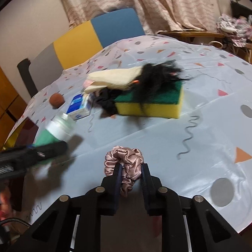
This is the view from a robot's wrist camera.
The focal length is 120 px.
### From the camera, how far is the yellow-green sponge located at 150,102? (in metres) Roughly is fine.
0.16

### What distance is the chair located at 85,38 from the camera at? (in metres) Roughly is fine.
0.75

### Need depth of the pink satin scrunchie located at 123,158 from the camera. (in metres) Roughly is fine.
0.11

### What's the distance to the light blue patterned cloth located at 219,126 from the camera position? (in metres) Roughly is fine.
0.13

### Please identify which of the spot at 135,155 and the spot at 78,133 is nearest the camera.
spot at 135,155

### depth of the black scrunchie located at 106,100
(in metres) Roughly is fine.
0.19

